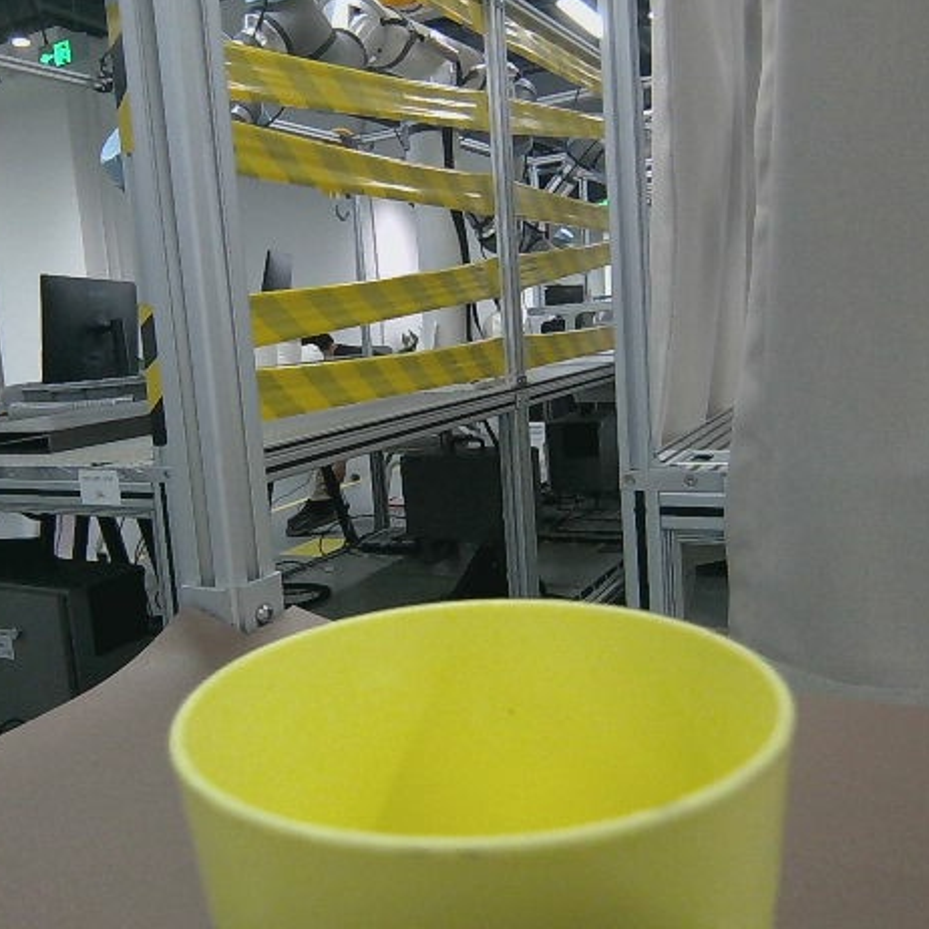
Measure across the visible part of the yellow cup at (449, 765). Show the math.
Actual size ≈ 7.0 cm
Opposite edges: (175, 765), (787, 765)
Size in pixels = 787 - 175 = 612 px
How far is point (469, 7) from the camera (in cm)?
201.9
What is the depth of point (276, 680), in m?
0.141
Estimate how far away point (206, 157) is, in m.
0.404
